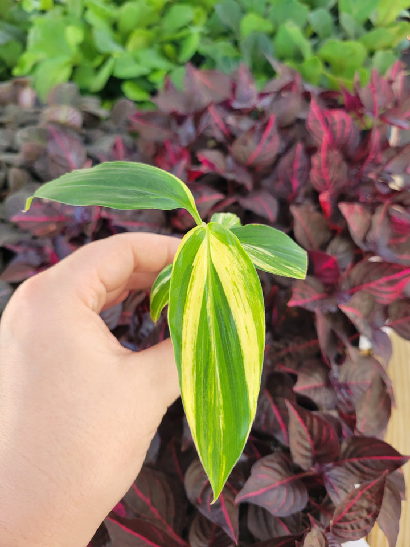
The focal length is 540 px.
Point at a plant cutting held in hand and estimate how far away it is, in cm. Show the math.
Location: (201, 301)
Endpoints: (144, 164), (242, 449)
Size in pixels = sqrt((242 - 144)**2 + (449 - 164)**2) = 301 px
Actual size ~ 10.8 cm
Depth = focal length * actual size / size in pixels = 540 * 10.8 / 301 = 19.4 cm
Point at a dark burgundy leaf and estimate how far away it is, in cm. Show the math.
Location: (205, 498)
Endpoints: (188, 468), (237, 538)
Size in pixels = sqrt((237 - 188)**2 + (538 - 468)**2) = 85 px
Actual size ~ 4.5 cm
Depth = focal length * actual size / size in pixels = 540 * 4.5 / 85 = 28.6 cm
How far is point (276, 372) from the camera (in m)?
0.342
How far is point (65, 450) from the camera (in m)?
0.217
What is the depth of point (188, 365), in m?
0.183
